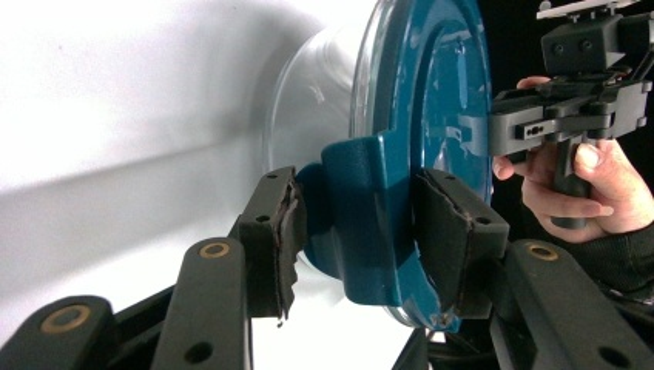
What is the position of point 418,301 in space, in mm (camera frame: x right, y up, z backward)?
(32, -41, -118)

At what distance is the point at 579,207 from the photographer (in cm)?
24.9

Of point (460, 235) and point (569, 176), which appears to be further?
point (569, 176)

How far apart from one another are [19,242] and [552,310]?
122 mm

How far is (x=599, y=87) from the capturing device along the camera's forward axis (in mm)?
218

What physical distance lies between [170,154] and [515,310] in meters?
0.116

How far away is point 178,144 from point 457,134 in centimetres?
13.1

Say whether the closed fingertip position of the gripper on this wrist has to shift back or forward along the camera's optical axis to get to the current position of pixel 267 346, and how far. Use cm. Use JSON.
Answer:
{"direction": "forward", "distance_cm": 3.0}

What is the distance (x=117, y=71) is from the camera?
0.370 ft

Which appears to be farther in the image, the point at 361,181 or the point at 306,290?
the point at 306,290

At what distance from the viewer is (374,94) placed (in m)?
0.100

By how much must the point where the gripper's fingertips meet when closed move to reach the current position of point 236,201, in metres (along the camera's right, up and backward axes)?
(-0.048, 0.001, -0.029)

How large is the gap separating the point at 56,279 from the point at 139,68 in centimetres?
7.3

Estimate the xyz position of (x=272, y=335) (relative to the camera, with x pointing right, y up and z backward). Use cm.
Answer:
(-2.4, -6.6, -14.6)

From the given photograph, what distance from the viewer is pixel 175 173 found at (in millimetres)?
123

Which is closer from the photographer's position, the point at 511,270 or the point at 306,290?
the point at 511,270

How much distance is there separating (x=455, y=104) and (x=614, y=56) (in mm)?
145

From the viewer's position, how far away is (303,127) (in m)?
0.161

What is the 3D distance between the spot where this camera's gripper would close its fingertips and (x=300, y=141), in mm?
60

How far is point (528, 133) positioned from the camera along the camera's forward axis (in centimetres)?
19.3

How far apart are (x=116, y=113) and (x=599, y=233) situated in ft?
1.154

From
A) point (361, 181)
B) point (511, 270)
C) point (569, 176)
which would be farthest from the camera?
point (569, 176)

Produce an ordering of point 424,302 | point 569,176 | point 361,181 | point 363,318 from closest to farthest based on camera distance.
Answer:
point 361,181 → point 424,302 → point 363,318 → point 569,176

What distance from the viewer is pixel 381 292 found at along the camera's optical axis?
10.1 centimetres

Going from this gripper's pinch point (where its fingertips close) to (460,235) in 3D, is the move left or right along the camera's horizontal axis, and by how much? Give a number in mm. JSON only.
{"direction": "right", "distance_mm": 20}

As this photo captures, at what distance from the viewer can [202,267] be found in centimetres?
6.5

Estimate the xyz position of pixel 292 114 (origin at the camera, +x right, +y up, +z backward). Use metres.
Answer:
(-0.017, 0.034, -0.162)
